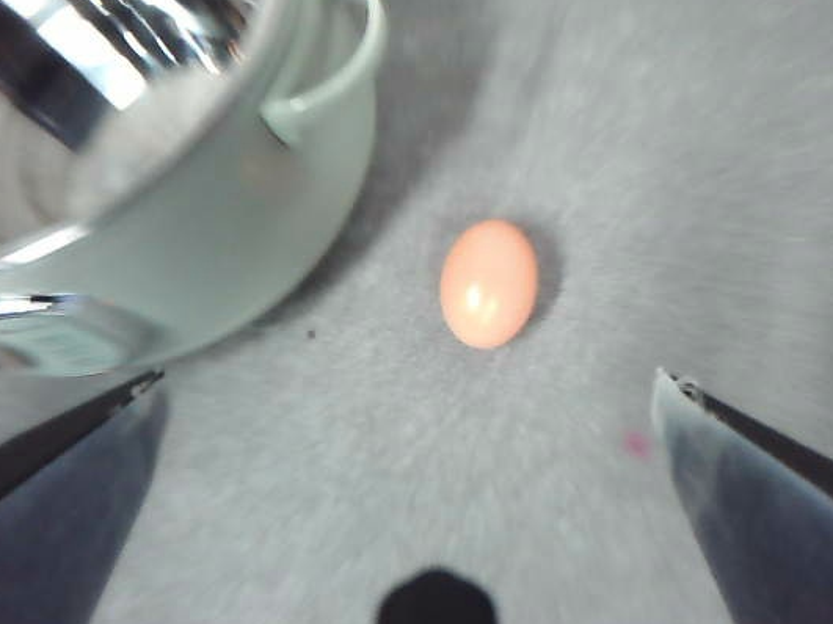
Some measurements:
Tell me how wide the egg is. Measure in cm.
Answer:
4.4cm
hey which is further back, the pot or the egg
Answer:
the pot
